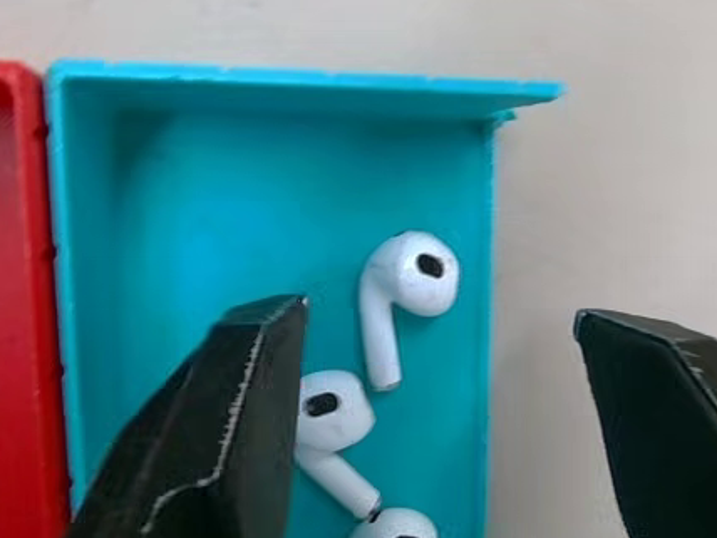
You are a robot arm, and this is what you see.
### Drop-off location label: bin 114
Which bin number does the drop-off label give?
The drop-off label gives bin 114.

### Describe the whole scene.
White wireless earbuds lie in a teal tray, with one only partly in view at the bottom edge. Part of a red container sits to the left, and two dark gripper fingers reach in from the lower part of the view. Everything is on a pale, plain surface.

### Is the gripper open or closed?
It is open.

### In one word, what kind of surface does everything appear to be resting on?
Table

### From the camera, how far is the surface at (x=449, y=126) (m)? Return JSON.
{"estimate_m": 0.120}

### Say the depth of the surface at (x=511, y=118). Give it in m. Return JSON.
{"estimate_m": 0.119}

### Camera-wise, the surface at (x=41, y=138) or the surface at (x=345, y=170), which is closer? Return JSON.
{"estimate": "surface at (x=41, y=138)"}

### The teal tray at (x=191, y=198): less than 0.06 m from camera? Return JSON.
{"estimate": false}

